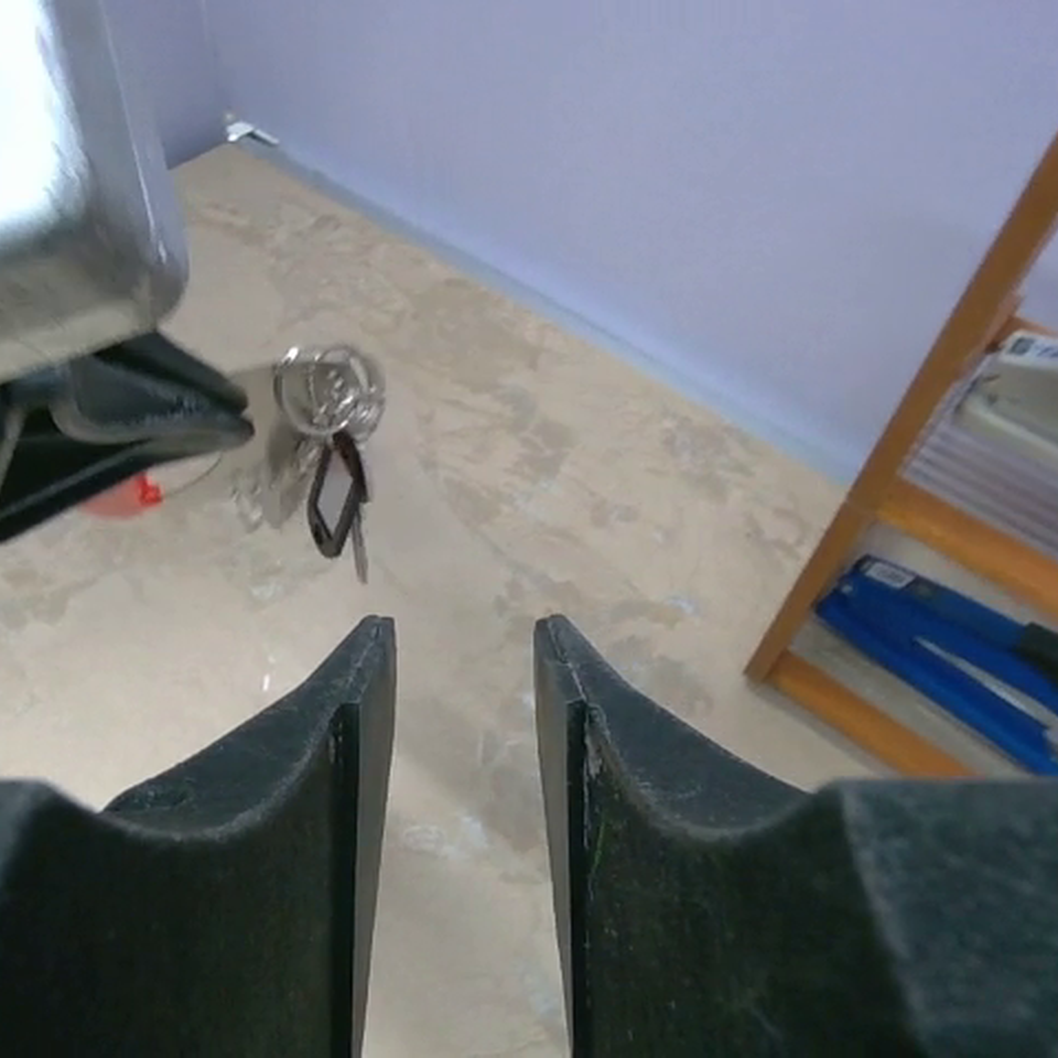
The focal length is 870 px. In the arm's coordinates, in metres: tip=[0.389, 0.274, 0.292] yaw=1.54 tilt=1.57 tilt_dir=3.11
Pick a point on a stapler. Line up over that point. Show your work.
Stapler: at (1037, 693)
Going straight down, the gripper lands at: (454, 985)
Gap right in the picture ≈ 0.273 m
Gap up in the picture ≈ 0.113 m
Picture right, in the arm's axes = (cos(yaw), sin(yaw)) = (cos(1.54), sin(1.54)) = (0.031, 1.000)
Picture up, in the arm's axes = (-sin(yaw), cos(yaw)) = (-1.000, 0.031)
Move = gap right × picture right + gap up × picture up = 0.273 × (0.031, 1.000) + 0.113 × (-1.000, 0.031) = (-0.105, 0.277) m
Target = tip + move = (0.389, 0.274) + (-0.105, 0.277) = (0.284, 0.551) m
Length of the move = √((-0.105)² + 0.277²) = 0.296 m
Lined up before the move (within 0.02 m)? 0.296 ≥ 0.02, so no
